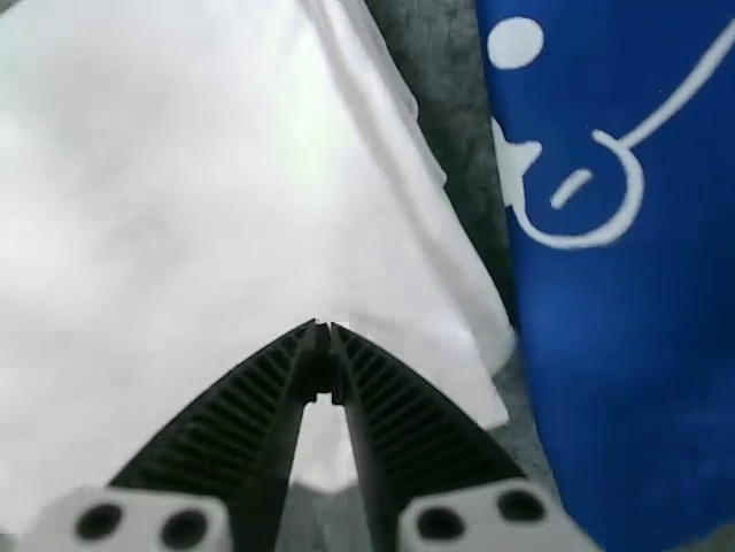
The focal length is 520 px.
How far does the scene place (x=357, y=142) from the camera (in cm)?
13.5

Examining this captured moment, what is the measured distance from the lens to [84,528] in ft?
0.23

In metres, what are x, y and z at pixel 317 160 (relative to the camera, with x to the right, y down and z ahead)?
(-0.012, -0.029, 0.137)

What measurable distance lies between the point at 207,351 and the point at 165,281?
25mm

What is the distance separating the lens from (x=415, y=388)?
0.351ft

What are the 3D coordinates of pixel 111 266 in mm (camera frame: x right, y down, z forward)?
(-74, -1, 154)

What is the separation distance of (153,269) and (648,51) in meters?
0.14

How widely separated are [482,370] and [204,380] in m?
0.09

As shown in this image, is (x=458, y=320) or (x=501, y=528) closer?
(x=501, y=528)

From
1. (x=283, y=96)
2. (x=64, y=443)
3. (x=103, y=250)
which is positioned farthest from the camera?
(x=64, y=443)

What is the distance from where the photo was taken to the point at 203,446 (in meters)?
0.09

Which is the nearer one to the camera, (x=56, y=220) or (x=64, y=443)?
(x=56, y=220)

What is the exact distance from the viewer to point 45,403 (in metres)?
0.17

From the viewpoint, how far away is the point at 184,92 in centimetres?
13.4

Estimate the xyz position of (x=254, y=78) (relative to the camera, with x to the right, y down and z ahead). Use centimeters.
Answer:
(-2.7, -4.8, 13.1)

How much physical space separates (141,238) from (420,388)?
9.3 centimetres

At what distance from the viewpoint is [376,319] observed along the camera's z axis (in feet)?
0.46

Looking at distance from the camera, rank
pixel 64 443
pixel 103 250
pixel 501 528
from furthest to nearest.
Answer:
1. pixel 64 443
2. pixel 103 250
3. pixel 501 528

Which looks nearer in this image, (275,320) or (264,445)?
(264,445)

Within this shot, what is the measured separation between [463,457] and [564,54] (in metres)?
0.08

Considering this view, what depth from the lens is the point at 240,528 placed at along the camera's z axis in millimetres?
77

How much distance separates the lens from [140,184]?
5.68 inches

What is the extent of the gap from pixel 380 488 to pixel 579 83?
90 millimetres
